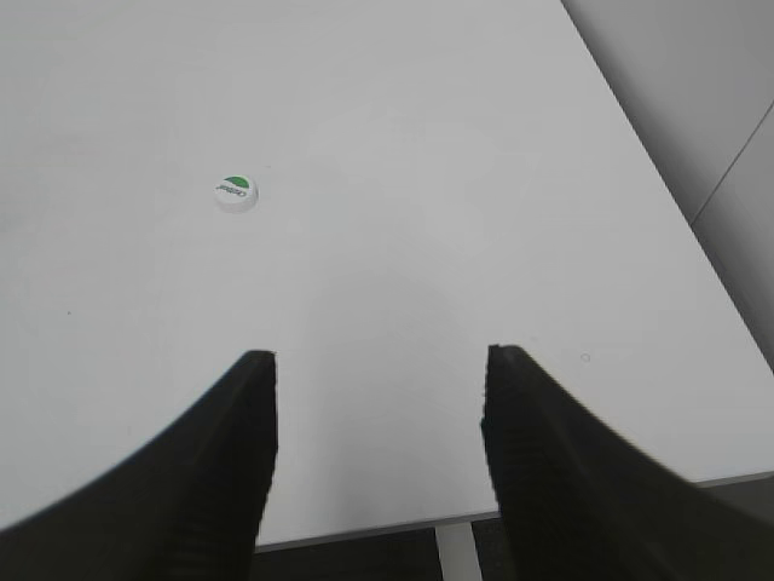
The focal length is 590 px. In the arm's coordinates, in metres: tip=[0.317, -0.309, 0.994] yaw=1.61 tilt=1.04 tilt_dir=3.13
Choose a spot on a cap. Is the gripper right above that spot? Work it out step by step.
Cap: pixel (235, 191)
Where the gripper would land: (342, 572)
Offset right in the picture ≈ -0.085 m
Offset up in the picture ≈ 0.253 m
Picture right, in the arm's axes = (cos(yaw), sin(yaw)) = (cos(1.61), sin(1.61)) = (-0.039, 0.999)
Picture up, in the arm's axes = (-sin(yaw), cos(yaw)) = (-0.999, -0.039)
Move = offset right × picture right + offset up × picture up = -0.085 × (-0.039, 0.999) + 0.253 × (-0.999, -0.039) = (-0.249, -0.095) m
Target = tip + move = (0.317, -0.309) + (-0.249, -0.095) = (0.068, -0.404) m
Distance to move = √((-0.249)² + (-0.095)²) = 0.267 m
Lined up (within 0.02 m)? 0.267 ≥ 0.02, so no
